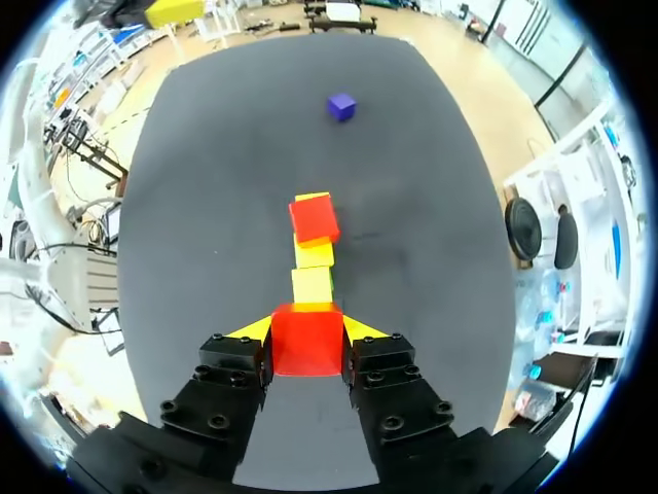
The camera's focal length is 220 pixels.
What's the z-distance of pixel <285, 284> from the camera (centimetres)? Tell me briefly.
Seen from the camera, pixel <285, 284> lies at a depth of 25.8 centimetres.

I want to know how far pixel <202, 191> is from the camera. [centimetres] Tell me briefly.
From the viewpoint of this photo, pixel <202, 191> is 28.6 centimetres away.

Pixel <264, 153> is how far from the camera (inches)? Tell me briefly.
The depth of pixel <264, 153> is 11.6 inches.

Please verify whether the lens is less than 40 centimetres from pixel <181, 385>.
Yes

